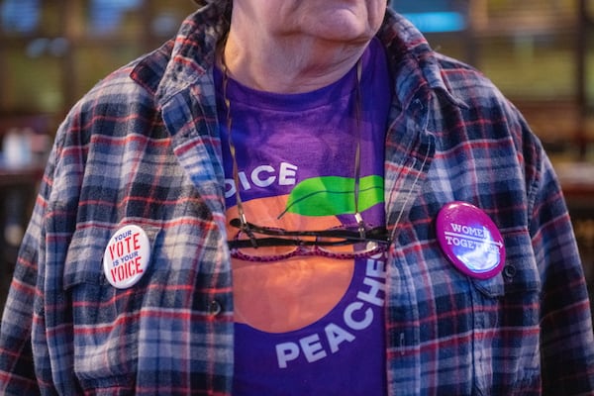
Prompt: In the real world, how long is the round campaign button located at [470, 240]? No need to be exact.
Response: 3 in

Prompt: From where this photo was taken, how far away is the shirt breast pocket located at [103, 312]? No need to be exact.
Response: 44 in

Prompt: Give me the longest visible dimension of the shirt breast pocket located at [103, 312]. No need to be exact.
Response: 5 in

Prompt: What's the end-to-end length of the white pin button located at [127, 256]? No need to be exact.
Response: 2 in

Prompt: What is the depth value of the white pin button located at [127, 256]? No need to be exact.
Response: 43 in

